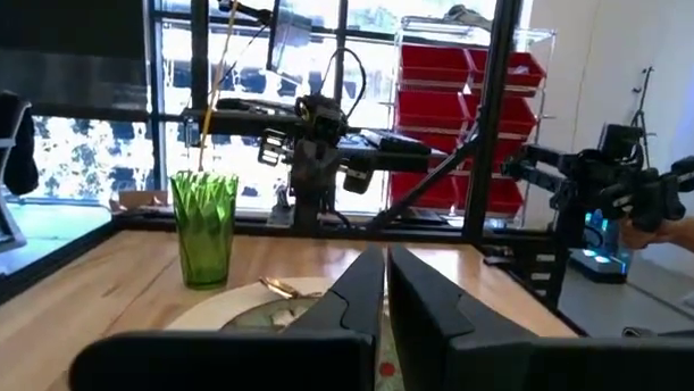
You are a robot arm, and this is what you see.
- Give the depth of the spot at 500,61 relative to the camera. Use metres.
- 0.72 metres.
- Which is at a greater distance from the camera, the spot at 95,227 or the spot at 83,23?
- The spot at 83,23.
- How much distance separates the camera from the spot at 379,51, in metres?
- 3.07 metres.
